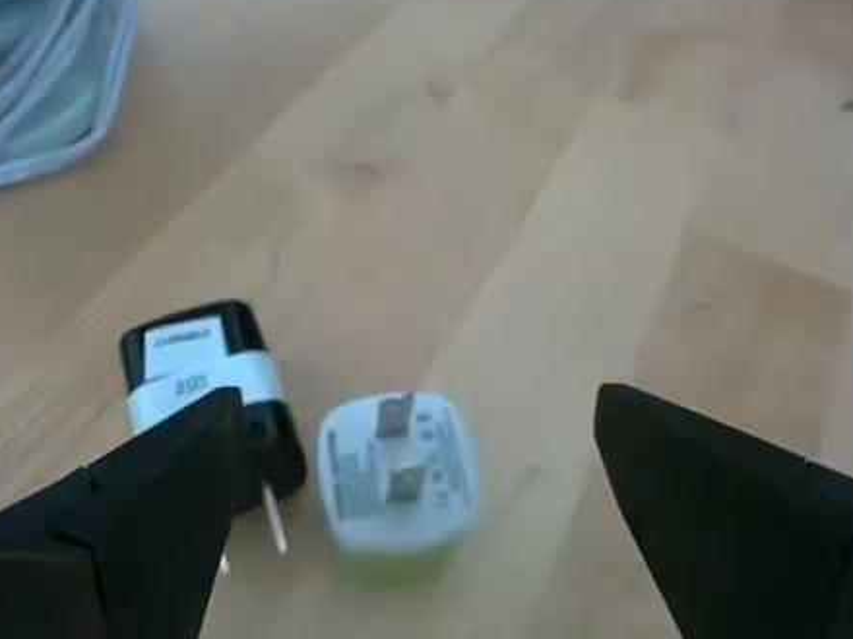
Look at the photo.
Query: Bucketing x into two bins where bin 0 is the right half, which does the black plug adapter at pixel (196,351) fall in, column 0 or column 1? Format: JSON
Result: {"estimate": "column 1"}
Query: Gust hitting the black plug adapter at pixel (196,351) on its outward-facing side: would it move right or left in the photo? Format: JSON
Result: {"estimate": "right"}
